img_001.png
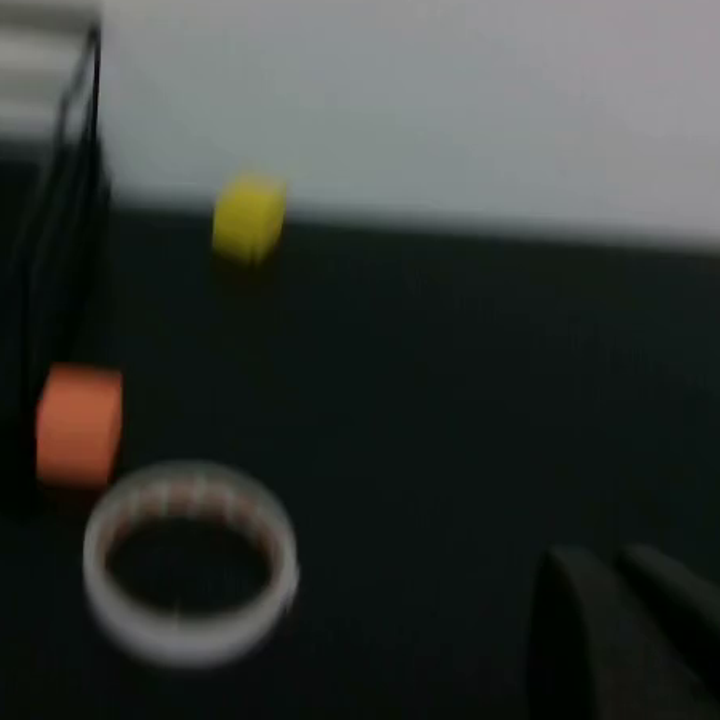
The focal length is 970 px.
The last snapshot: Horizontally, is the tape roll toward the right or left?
Left.
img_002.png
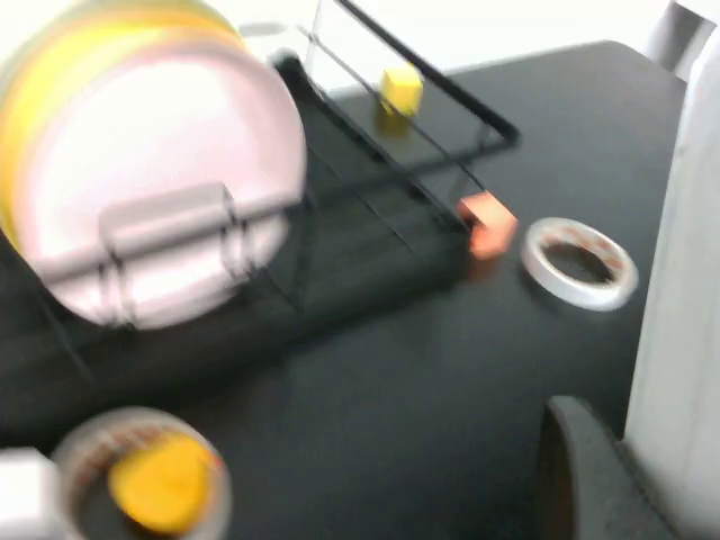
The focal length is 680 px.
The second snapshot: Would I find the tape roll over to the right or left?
Right.
